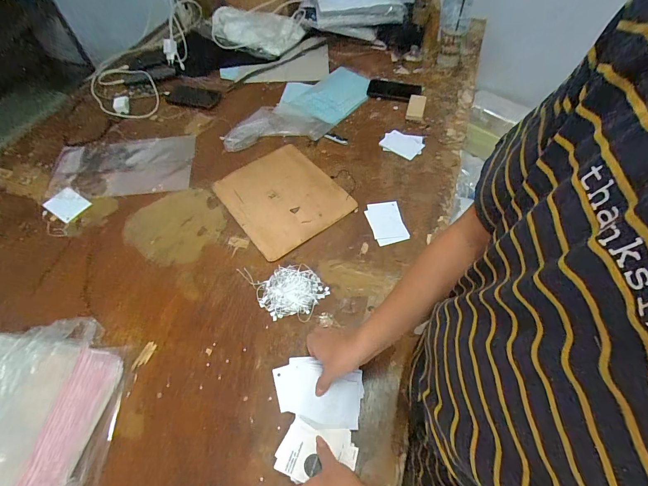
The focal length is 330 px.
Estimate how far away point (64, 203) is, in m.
0.808
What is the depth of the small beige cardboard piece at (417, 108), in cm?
94.1
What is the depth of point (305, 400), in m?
0.546
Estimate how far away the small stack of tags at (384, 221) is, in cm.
75.1
